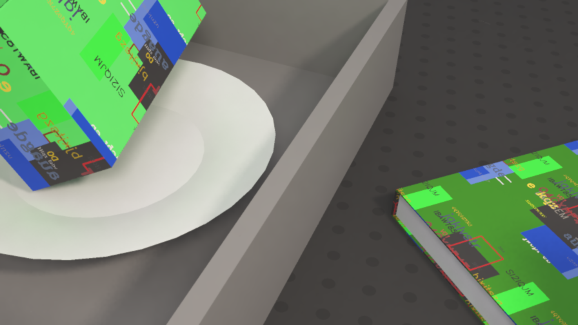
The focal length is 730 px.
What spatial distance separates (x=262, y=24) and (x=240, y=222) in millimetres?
278

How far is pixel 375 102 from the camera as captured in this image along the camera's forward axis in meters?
0.513

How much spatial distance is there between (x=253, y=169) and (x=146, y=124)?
0.094 m

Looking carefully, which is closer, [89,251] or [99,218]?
[89,251]

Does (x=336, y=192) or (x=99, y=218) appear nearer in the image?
(x=99, y=218)

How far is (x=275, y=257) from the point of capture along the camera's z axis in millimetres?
362

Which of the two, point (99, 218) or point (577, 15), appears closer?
point (99, 218)

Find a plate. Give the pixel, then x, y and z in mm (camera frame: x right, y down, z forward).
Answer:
[152, 176], at (-78, 8, 421)

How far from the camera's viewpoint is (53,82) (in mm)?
358

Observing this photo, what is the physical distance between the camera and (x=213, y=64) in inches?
22.62

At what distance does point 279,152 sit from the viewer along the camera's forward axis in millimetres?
488

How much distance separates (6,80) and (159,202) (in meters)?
0.100

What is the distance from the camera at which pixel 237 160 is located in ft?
1.373

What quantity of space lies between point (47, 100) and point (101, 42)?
5.3 cm

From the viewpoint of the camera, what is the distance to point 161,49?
44.6 cm

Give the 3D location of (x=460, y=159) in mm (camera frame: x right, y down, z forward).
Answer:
(116, -2, 498)

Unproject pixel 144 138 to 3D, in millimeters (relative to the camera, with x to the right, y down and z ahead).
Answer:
(-89, -15, 451)

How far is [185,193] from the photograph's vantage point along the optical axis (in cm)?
40.1
